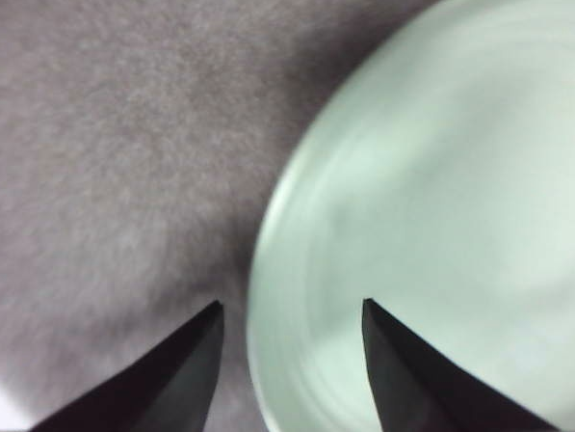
camera to the spot at (x=465, y=120) distance pls
Measure in meters. Answer in a sentence. It's 0.141 m away.
camera to the spot at (x=92, y=310) distance pls
Measure in meters. Answer in a sentence. It's 0.137 m away.
camera to the green plate located at (x=438, y=202) distance pls
Measure in meters. Answer in a sentence. It's 0.149 m away.
camera to the spot at (x=454, y=48) distance pls
Measure in meters. Answer in a sentence. It's 0.130 m away.
